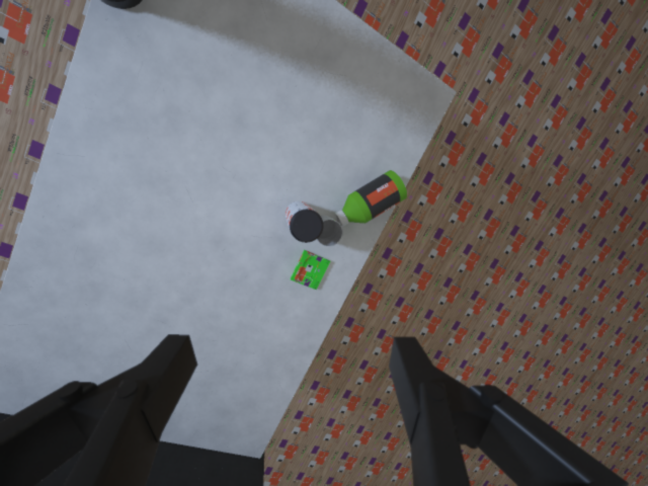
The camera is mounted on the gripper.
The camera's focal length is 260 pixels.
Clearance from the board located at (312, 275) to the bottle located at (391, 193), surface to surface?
About 8.3 cm
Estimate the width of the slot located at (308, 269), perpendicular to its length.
About 3.1 cm
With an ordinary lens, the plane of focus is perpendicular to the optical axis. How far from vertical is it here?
About 72 degrees
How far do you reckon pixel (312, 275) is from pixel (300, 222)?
About 19.4 cm
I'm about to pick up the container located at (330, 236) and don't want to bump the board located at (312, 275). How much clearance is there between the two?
About 3.5 cm
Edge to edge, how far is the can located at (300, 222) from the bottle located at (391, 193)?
About 4.2 cm
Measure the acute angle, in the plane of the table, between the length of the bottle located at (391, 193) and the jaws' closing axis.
About 30 degrees
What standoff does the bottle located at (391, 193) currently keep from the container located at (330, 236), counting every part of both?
About 0.6 cm
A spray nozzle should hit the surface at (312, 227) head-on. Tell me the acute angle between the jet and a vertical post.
About 0 degrees
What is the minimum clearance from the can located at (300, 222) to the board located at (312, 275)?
About 4.8 cm
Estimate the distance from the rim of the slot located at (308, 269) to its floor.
About 0.4 cm
